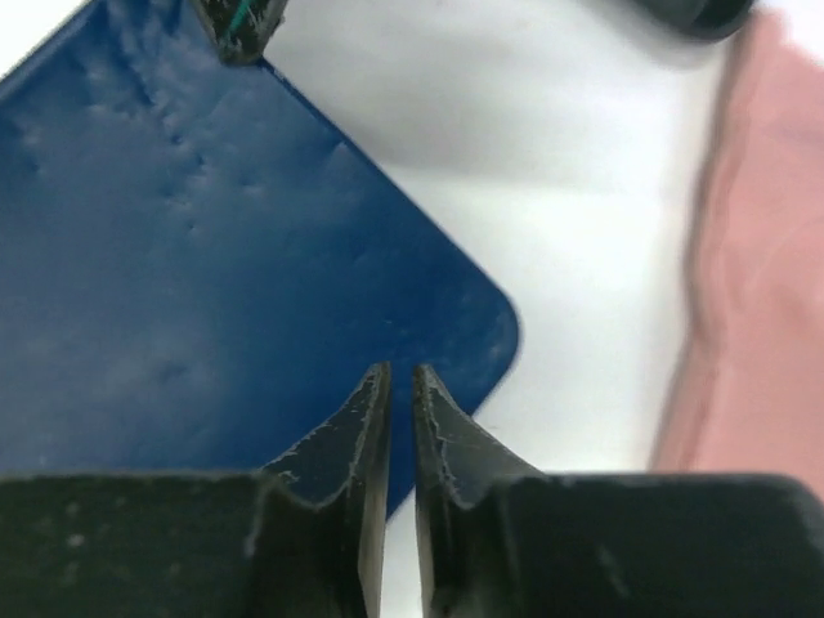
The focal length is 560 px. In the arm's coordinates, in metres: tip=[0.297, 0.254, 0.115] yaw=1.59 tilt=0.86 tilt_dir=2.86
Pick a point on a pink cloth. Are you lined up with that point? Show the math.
Pink cloth: pixel (815, 395)
Spot straight below the gripper: (355, 347)
Offset right in the picture ≈ 0.279 m
Offset up in the picture ≈ -0.046 m
Picture right, in the arm's axes = (cos(yaw), sin(yaw)) = (cos(1.59), sin(1.59)) = (-0.019, 1.000)
Picture up, in the arm's axes = (-sin(yaw), cos(yaw)) = (-1.000, -0.019)
Move = offset right × picture right + offset up × picture up = 0.279 × (-0.019, 1.000) + (-0.046) × (-1.000, -0.019) = (0.041, 0.280) m
Target = tip + move = (0.297, 0.254) + (0.041, 0.280) = (0.338, 0.534) m
Distance to move = √(0.041² + 0.280²) = 0.283 m
Lined up (within 0.02 m)? 0.283 ≥ 0.02, so no
